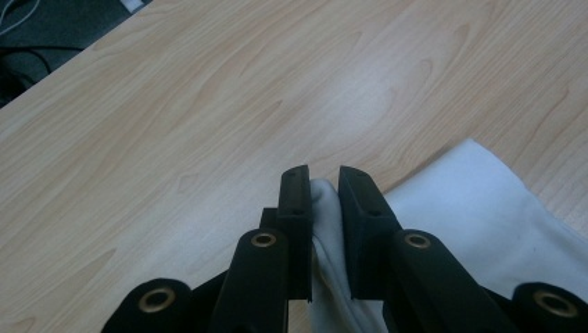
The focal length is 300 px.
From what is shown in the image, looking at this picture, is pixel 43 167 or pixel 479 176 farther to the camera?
pixel 43 167

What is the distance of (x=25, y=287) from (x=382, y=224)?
11.22 inches

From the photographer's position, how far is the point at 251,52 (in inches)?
10.97

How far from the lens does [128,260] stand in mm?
227

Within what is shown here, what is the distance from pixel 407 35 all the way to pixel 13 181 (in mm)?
369

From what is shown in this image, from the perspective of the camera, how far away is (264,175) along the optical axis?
0.237m

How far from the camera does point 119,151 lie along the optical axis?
25.9 cm

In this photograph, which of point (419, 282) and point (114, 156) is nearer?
point (419, 282)

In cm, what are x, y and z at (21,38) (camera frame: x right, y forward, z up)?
(-121.7, 133.8, 57.5)

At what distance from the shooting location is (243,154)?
0.245 m

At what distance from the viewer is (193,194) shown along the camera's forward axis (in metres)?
0.238

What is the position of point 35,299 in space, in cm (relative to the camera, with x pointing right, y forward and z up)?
(-19.5, 22.5, -9.9)

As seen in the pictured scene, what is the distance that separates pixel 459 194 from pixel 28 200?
0.342 m

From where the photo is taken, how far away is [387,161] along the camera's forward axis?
0.753 feet

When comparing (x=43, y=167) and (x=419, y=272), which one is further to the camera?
(x=43, y=167)

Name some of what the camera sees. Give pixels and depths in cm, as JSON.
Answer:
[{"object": "white cloth", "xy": [484, 214], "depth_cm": 19.8}]

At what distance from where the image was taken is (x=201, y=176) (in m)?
0.243

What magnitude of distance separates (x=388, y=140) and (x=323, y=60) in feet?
0.307
